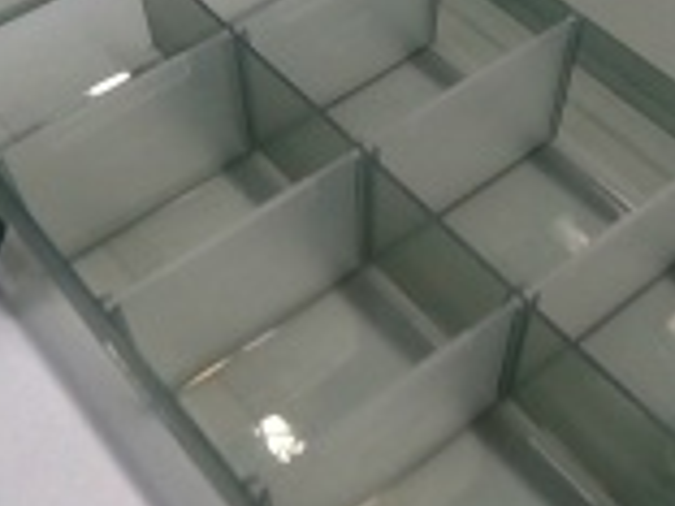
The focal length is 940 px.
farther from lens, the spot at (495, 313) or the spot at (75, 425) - The spot at (75, 425)
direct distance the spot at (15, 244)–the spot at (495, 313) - 13.0 centimeters
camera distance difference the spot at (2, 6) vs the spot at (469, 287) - 3.8 centimeters
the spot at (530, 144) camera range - 24.5 centimeters
